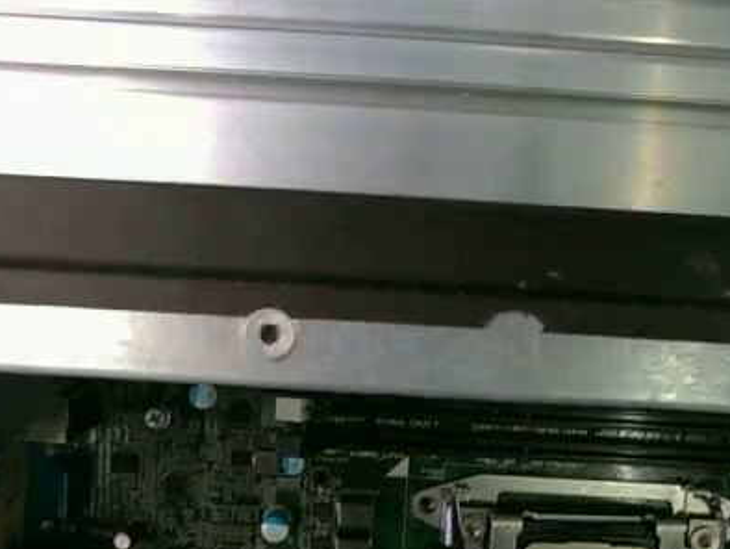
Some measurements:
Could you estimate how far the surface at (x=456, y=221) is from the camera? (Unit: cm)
I'd say 6.8 centimetres.
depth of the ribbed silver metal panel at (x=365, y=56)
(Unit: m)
About 0.238 metres.
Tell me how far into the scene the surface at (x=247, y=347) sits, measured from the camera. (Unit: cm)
Approximately 6.9 centimetres.
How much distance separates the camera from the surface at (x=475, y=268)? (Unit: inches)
Close to 2.7 inches.
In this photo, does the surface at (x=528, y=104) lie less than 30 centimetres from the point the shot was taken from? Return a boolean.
true
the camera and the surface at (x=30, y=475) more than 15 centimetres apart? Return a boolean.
true
